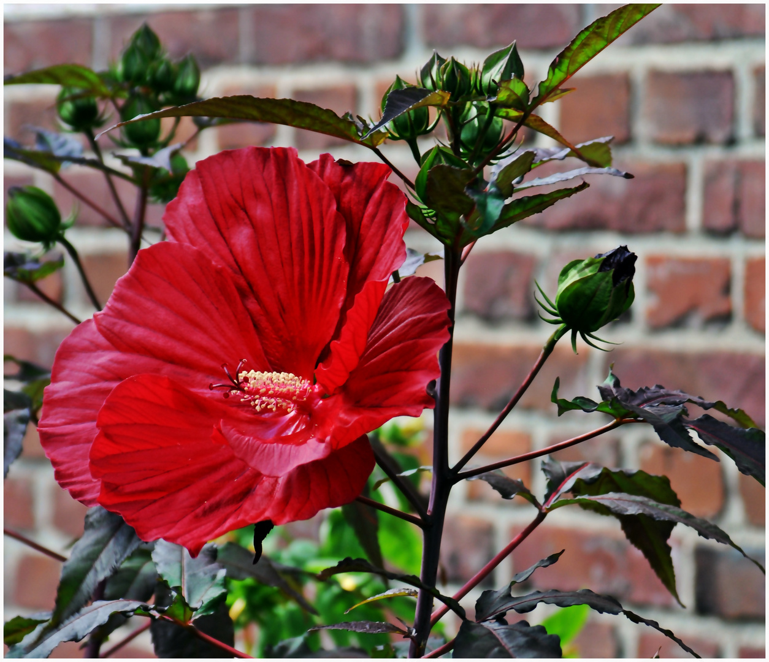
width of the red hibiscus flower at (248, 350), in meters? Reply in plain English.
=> To fit around the red hibiscus flower at (248, 350), the fingers should spread 0.187 meters.
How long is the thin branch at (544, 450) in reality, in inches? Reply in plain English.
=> Physically, the thin branch at (544, 450) is about 3.4 inches in length.
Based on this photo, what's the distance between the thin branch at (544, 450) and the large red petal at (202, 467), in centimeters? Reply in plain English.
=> A straight line from the thin branch at (544, 450) to the large red petal at (202, 467) would be 15.7 centimeters long.
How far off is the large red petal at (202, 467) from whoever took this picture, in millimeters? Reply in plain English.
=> The camera is separated from the large red petal at (202, 467) by 429 millimeters.
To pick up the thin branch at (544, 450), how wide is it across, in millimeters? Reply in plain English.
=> The width of the thin branch at (544, 450) is 3 millimeters.
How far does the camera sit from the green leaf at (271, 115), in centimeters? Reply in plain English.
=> The green leaf at (271, 115) sits 43.7 centimeters from the camera.
